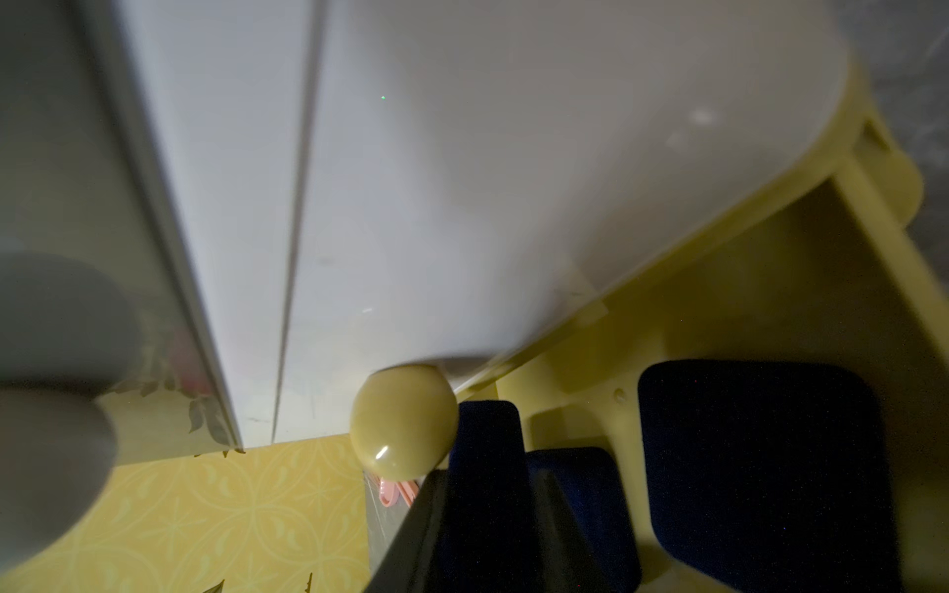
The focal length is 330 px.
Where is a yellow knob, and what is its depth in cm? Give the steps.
Pixel: (403, 423)
Endpoints: (350, 423), (457, 423)
Span in pixels = 457 - 350 = 107 px
Real span ≈ 2.9 cm
Depth = focal length * real span / span in pixels = 330 * 2.9 / 107 = 8.9 cm
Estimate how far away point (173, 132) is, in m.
0.031
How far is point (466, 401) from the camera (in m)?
0.112
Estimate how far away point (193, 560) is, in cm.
47.9
